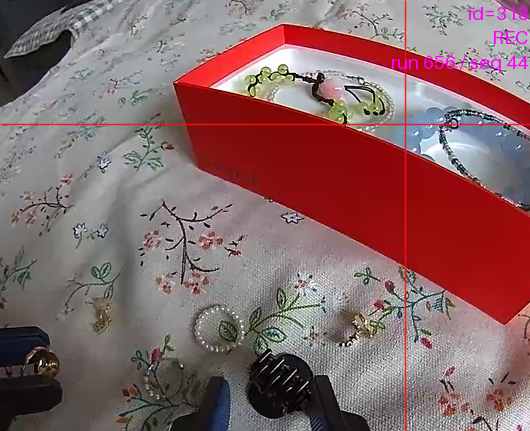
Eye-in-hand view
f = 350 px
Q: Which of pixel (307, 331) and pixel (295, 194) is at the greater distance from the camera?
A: pixel (295, 194)
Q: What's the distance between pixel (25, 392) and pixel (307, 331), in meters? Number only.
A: 0.108
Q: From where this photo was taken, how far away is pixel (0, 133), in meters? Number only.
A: 0.326
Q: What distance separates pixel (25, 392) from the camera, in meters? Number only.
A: 0.088
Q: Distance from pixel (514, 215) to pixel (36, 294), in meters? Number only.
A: 0.213
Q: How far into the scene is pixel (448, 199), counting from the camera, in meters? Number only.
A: 0.106
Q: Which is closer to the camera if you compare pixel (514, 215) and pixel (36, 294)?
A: pixel (514, 215)
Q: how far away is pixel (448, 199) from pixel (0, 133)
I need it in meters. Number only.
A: 0.450
